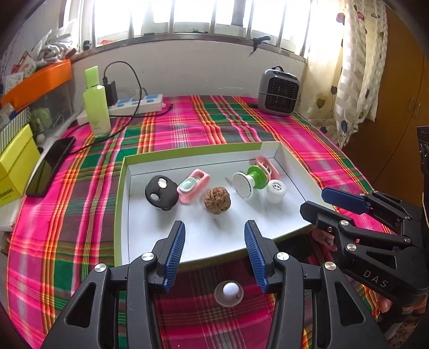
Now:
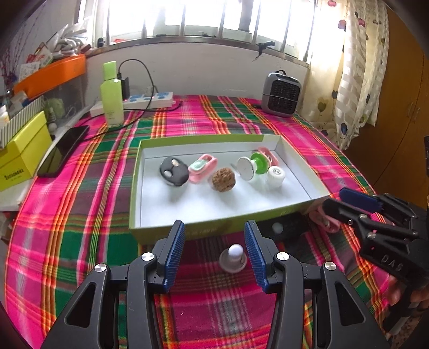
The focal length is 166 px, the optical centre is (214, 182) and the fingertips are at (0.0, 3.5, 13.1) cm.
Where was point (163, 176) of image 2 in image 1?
[149, 200]
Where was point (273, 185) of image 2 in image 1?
[273, 202]
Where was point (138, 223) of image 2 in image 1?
[126, 253]
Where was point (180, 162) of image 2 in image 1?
[168, 180]
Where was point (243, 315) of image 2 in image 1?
[240, 345]
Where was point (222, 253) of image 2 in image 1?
[216, 288]
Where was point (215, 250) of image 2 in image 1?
[210, 283]
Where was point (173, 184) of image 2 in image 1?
[161, 209]
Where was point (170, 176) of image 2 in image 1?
[157, 199]
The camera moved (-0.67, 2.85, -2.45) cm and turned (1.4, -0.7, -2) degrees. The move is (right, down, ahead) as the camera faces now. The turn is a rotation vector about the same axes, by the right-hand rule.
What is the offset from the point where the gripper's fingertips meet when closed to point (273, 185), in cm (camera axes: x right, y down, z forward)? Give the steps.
Match in image 1: (273, 202)
Lens distortion: small
Corrected for the turn = (273, 202) rotated by (-1.4, 0.7, 2) degrees = (275, 208)
Parallax in y = 208 - 185 = 23 px
Pixels from centre = 208 - 182 = 26 px
Depth = (focal length * move down - pixels from centre * move ahead) / parallax = (166 * 2.85 - 26 * (-2.45)) / 23 = (473.1 - (-63.7)) / 23 = 536.8 / 23 = 23.3 cm
Right of the camera ~ 8.7 cm
Down from the camera ~ 0.5 cm
Offset = (right, down, depth) - fingertips = (8.7, 0.5, 23.3) - (0.0, 3.5, 13.1) = (8.7, -3.0, 10.2) cm
Between the fingers? no
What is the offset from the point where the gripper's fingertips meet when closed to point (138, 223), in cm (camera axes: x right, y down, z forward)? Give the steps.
Match in image 1: (126, 253)
Lens distortion: too large to triangulate
Estimated depth ~ 15.7 cm
Right of the camera ~ -7.9 cm
Down from the camera ~ 4.3 cm
Offset = (right, down, depth) - fingertips = (-7.9, 4.3, 15.7) - (0.0, 3.5, 13.1) = (-7.9, 0.8, 2.6) cm
Between the fingers? no
